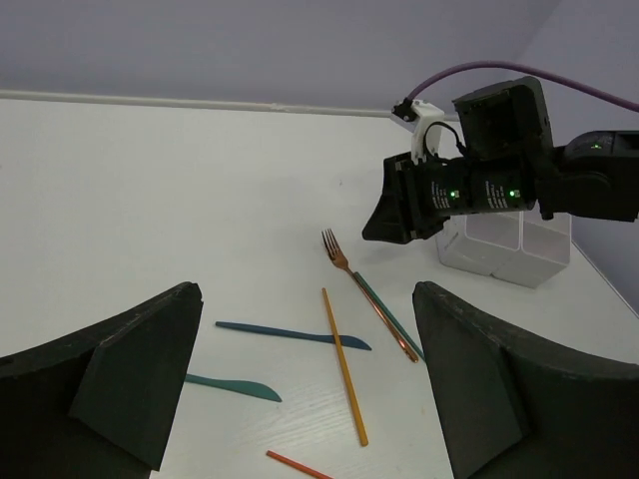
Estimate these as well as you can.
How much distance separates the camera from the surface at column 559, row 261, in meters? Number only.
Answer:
0.588
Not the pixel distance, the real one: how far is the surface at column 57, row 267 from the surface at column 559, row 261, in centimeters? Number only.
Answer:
67.0
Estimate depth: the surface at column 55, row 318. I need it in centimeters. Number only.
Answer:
38.7
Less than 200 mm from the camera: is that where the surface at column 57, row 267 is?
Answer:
nope
